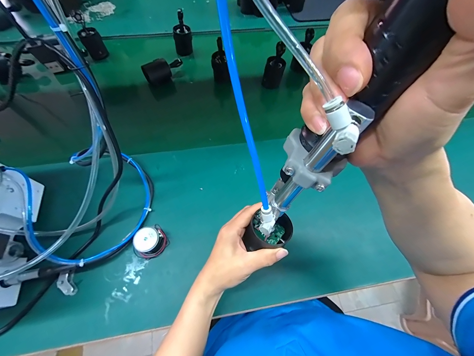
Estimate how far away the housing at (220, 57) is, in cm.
57.6
